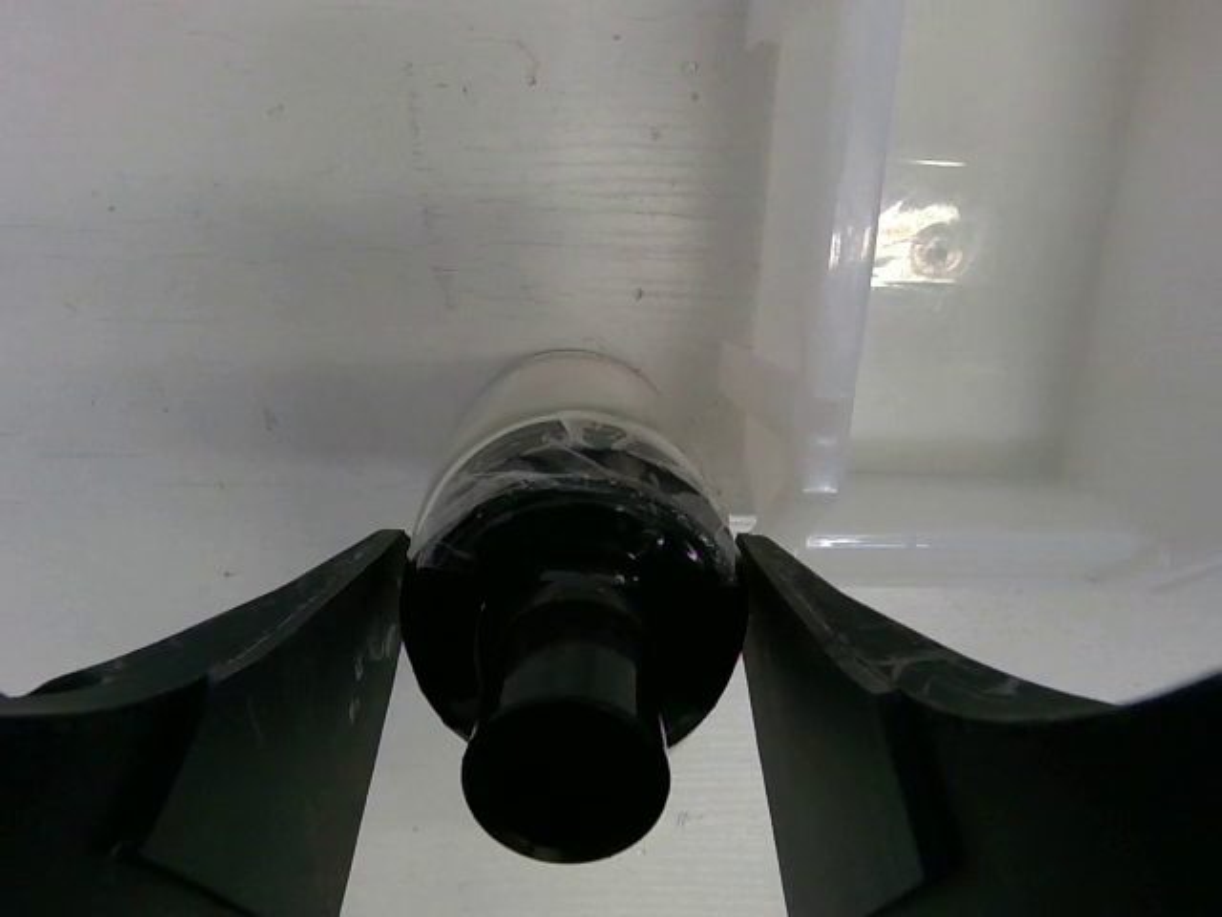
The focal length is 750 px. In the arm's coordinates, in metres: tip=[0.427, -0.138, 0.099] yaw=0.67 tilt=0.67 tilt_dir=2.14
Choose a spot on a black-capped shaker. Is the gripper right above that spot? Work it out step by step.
Black-capped shaker: pixel (569, 660)
Going straight down, the gripper lands at: (569, 550)
Gap right in the picture ≈ -0.001 m
Gap up in the picture ≈ 0.006 m (as if seen from straight overhead; perspective puts the point's pixel below the landing spot)
Picture right, in the arm's axes = (cos(yaw), sin(yaw)) = (cos(0.67), sin(0.67)) = (0.784, 0.621)
Picture up, in the arm's axes = (-sin(yaw), cos(yaw)) = (-0.621, 0.784)
Move = gap right * picture right + gap up * picture up = -0.001 * (0.784, 0.621) + 0.006 * (-0.621, 0.784) = (-0.005, 0.004) m
New position = tip + move = (0.427, -0.138) + (-0.005, 0.004) = (0.422, -0.134) m
Distance to move = sqrt((-0.005)^2 + 0.004^2) = 0.006 m
Lined up (within 0.02 m)? 0.006 < 0.02, so yes
